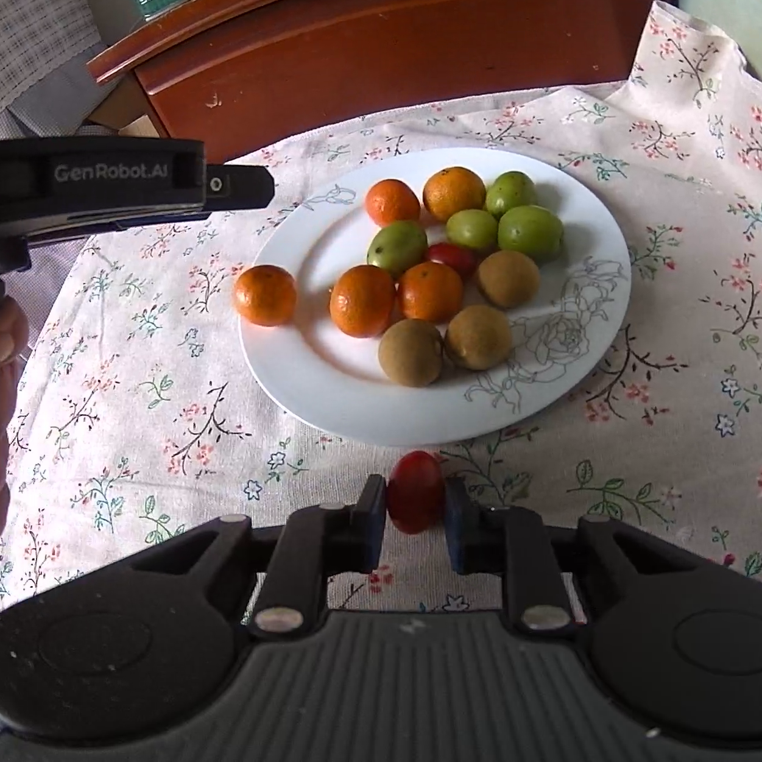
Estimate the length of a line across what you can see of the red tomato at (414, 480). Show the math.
Actual size: about 2.7 cm
Edge pixels: (414, 451), (416, 534)
Size in the image = sqrt((416 - 414)^2 + (534 - 451)^2) = 83 px
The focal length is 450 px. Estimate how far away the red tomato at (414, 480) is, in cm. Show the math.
Depth = focal length * actual size / size in the image = 450 * 2.7 / 83 = 14.6 cm
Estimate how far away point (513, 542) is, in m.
0.082
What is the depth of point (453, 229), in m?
0.224
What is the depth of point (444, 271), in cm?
19.8
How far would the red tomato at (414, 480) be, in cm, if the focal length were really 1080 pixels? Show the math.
Depth = focal length * actual size / size in the image = 1080 * 2.7 / 83 = 35.1 cm
